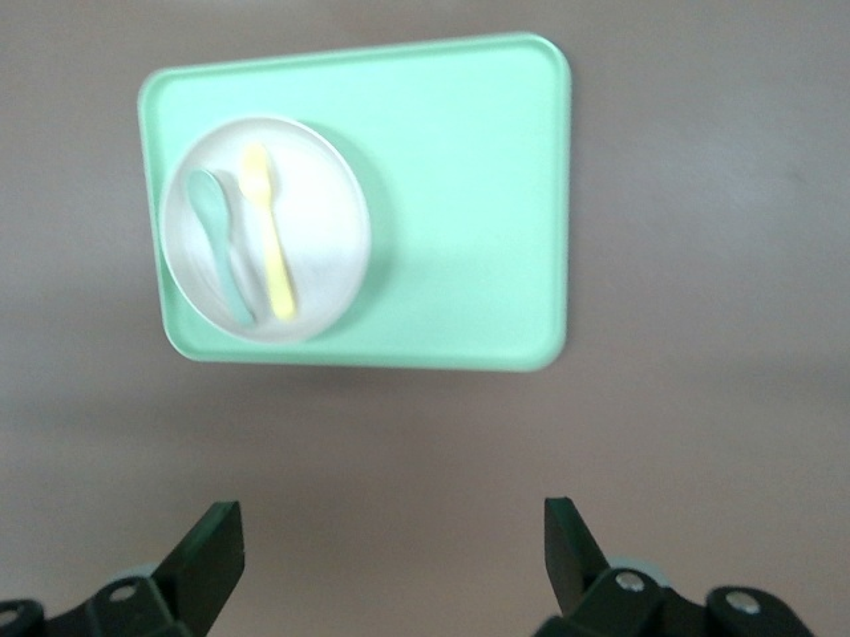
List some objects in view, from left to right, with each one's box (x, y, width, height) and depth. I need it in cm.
1. mint green tray: [139, 33, 432, 337], 41.6 cm
2. white plate: [159, 117, 212, 225], 44.3 cm
3. teal plastic spoon: [185, 170, 70, 156], 44.0 cm
4. yellow plastic fork: [239, 142, 57, 178], 44.3 cm

